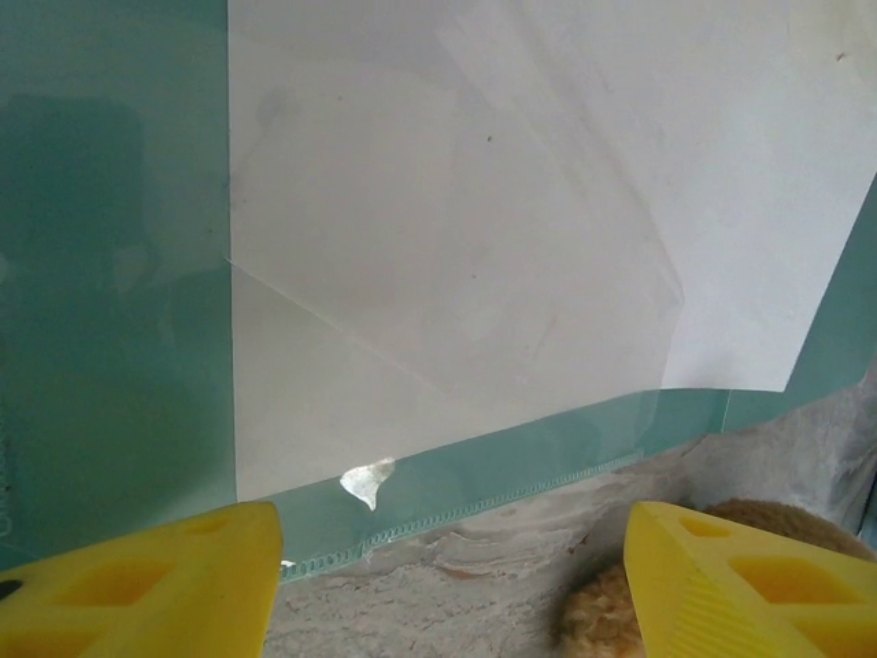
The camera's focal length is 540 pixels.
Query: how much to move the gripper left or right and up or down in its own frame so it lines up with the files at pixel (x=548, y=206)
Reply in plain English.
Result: To center the files at pixel (x=548, y=206) on the tool axis, the gripper moves 2.6 cm right and 3.9 cm up.
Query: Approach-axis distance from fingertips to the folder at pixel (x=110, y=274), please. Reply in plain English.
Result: Only counting the approach direction, the folder at pixel (x=110, y=274) is forward of the fingertip plane by 1.4 cm.
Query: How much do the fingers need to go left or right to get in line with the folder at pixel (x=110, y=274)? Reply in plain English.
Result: For the fingers to line up with the folder at pixel (x=110, y=274), the hand should shift 5.7 cm left.
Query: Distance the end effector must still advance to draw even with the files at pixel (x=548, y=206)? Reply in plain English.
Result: Measured along the approach axis, the fingertips are short of the files at pixel (x=548, y=206) by 7.7 cm.
